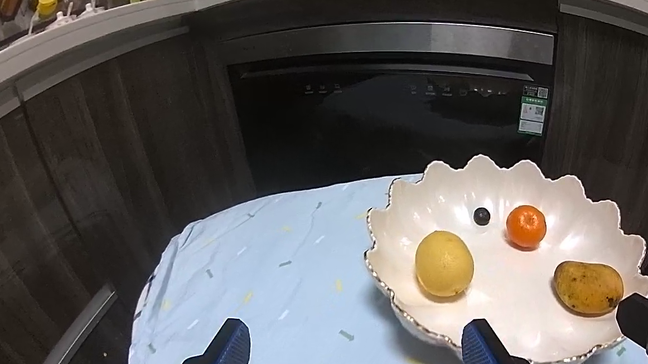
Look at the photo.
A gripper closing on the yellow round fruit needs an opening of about 0.05m.
